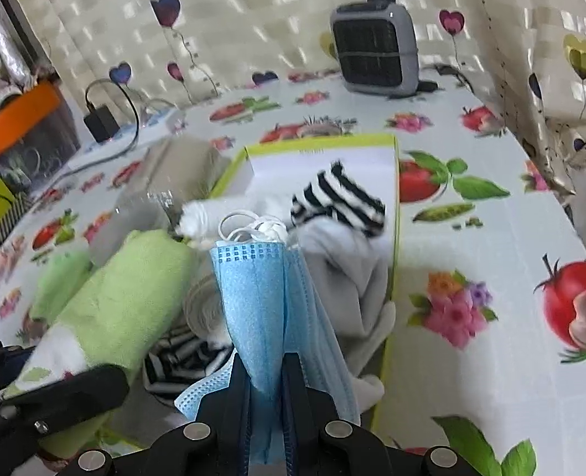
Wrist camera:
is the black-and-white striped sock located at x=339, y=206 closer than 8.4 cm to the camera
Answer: no
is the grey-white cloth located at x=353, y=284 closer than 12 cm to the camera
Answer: no
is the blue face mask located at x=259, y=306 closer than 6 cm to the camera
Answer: no
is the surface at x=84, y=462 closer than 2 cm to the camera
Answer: no
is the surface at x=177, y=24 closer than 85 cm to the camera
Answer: yes
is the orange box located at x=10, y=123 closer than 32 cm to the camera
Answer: no
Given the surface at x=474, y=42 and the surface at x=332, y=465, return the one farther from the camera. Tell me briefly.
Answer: The farther one is the surface at x=474, y=42.
